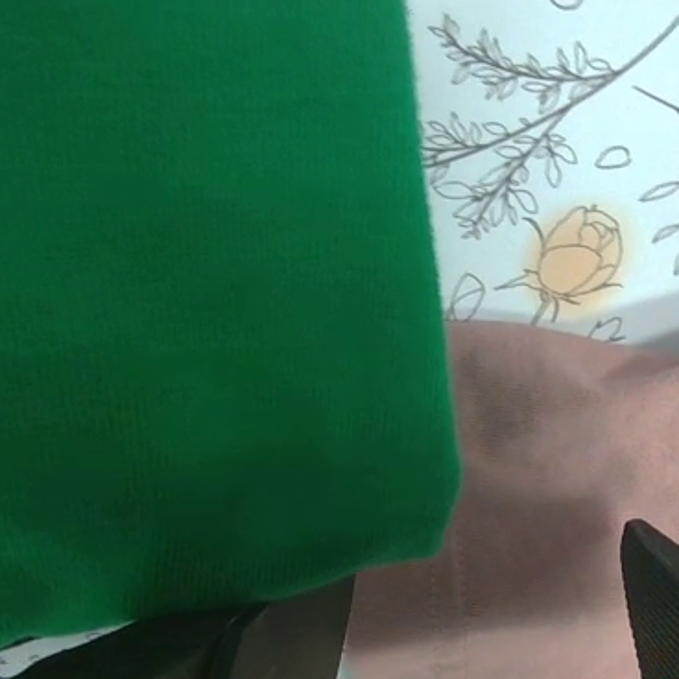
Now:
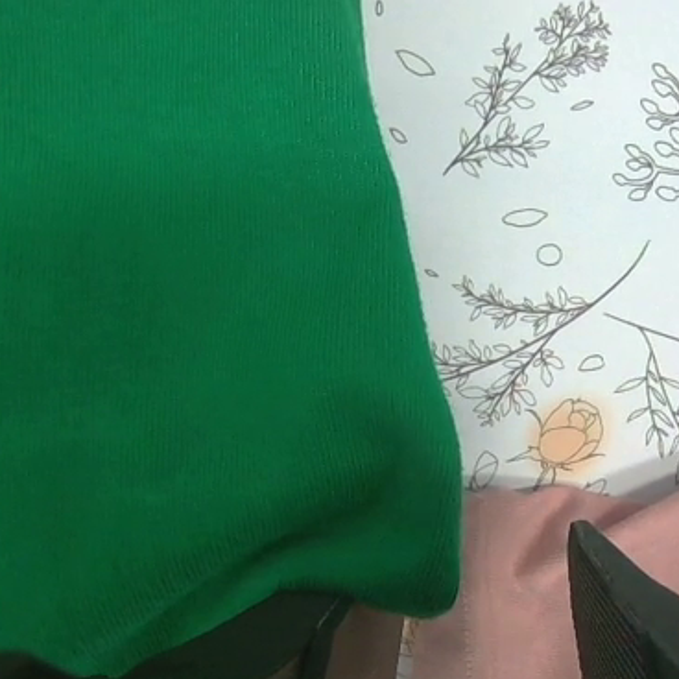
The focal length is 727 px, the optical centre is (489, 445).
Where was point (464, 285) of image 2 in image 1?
[445, 29]
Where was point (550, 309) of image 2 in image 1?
[563, 74]
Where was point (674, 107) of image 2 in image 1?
out of view
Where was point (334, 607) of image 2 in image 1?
on the gripper
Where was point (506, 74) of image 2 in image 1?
out of view
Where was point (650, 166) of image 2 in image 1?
out of view
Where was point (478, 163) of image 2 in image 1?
out of view
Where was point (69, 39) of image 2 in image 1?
out of view
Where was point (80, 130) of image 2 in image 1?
out of view
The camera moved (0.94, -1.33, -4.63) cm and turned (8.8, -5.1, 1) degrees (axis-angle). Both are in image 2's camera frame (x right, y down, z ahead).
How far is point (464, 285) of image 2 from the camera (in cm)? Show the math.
Match in image 1: (445, 29)
Lens distortion: small
Corrected for the turn = (445, 29) rotated by (-8.8, 5.1, -1) degrees = (505, 167)
Shift in y = 167 - 285 = -118 px
Pixels from centre = 167 - 445 = -278 px
Depth = (focal length × move down - pixels from centre × move ahead) / shift = (727 × (-1.33) - (-278) × (-4.63)) / (-118) = (-966.91 - 1287.14) / (-118) = -2254.05 / (-118) = 19.1 cm
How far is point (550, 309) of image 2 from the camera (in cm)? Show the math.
Match in image 1: (563, 74)
Lens distortion: small
Corrected for the turn = (563, 74) rotated by (-8.8, 5.1, -1) degrees = (617, 200)
Shift in y = 200 - 309 = -109 px
Pixels from centre = 200 - 445 = -245 px
Depth = (focal length × move down - pixels from centre × move ahead) / shift = (727 × (-1.33) - (-245) × (-4.63)) / (-109) = (-966.91 - 1134.35) / (-109) = -2101.26 / (-109) = 19.3 cm
